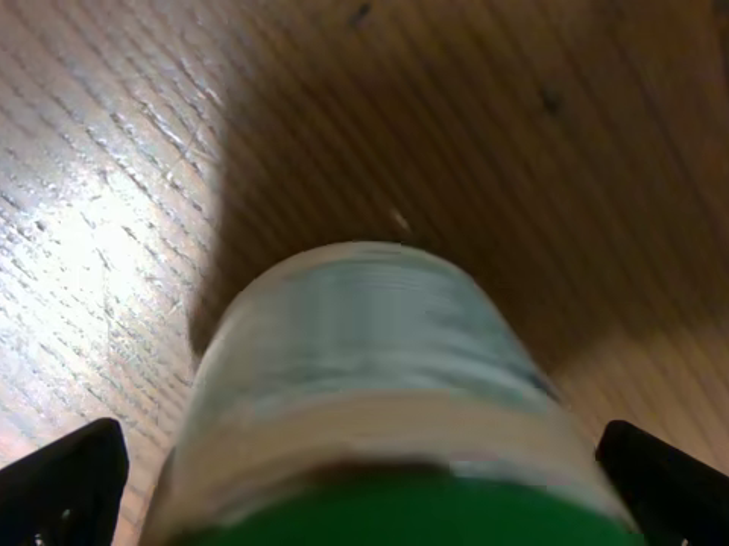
Work out how the tool tip must move in its own frame to touch the jar @ 375,349.
Answer:
Right 0.4 cm, up 2.8 cm, back 0.8 cm
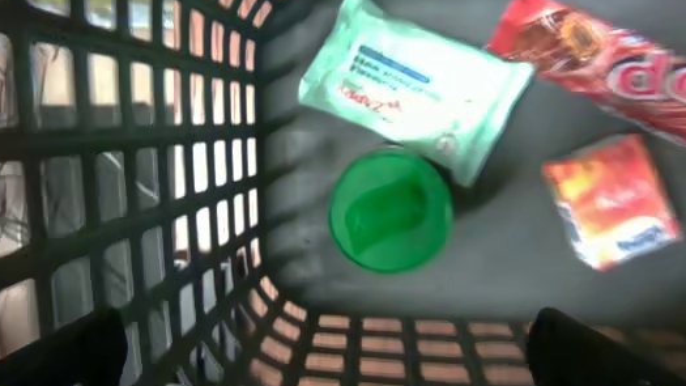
Work out how the tool tip must move in its own frame to touch the pale green wipes pack @ 412,77.
Answer:
Right 5.6 cm, up 1.3 cm, forward 19.7 cm
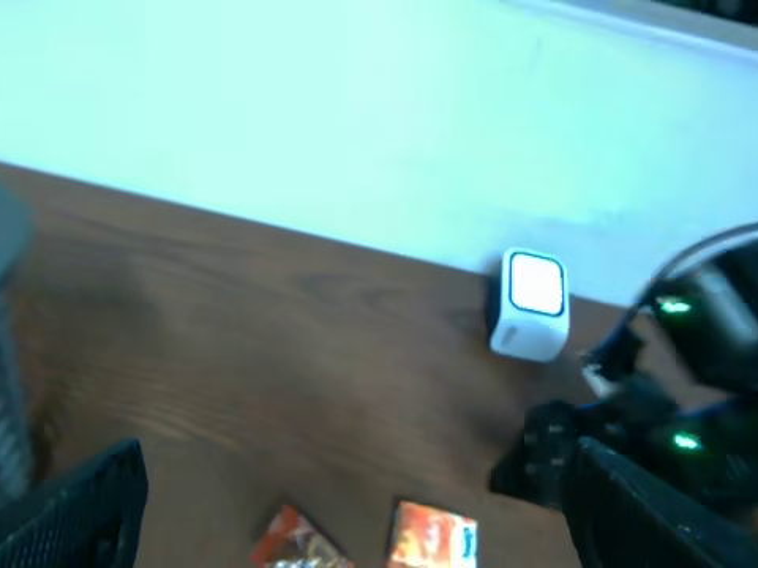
Work out how the tool tip must move in its own frame to touch the box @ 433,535.
Answer:
Right 7.1 cm, down 31.6 cm, forward 22.9 cm
